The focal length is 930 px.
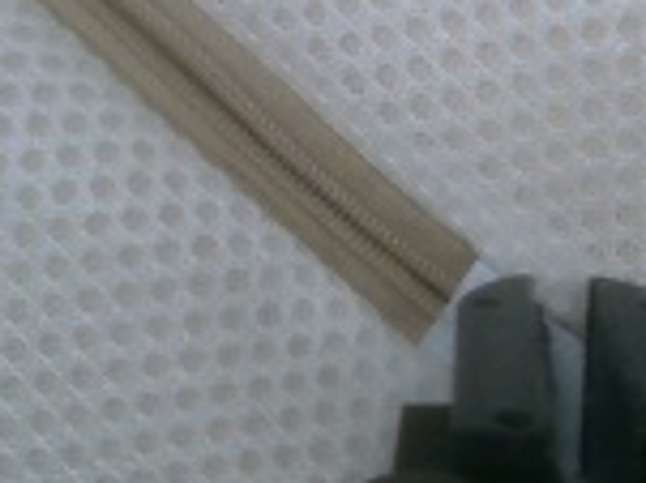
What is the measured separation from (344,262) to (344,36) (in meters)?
0.031

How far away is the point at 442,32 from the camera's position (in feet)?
0.356

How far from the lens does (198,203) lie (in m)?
0.098

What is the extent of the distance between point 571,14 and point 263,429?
0.189ft

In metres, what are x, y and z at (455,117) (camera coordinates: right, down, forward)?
(0.016, -0.014, 0.108)

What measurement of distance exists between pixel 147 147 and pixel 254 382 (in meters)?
0.028

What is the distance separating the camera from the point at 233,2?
118mm

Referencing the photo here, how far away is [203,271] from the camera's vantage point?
96 millimetres

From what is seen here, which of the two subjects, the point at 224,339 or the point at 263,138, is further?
the point at 263,138

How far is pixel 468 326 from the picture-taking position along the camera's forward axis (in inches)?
3.29

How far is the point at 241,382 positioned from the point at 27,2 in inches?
2.39

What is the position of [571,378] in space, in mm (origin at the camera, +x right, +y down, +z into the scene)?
(25, 14, 89)

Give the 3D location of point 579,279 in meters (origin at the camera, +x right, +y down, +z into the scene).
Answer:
(0.026, 0.004, 0.092)

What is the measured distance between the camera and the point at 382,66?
0.111m

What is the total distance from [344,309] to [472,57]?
0.035 meters

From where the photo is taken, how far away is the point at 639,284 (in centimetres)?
8.6

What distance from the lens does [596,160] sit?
103 millimetres

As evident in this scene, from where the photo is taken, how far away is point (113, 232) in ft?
0.325
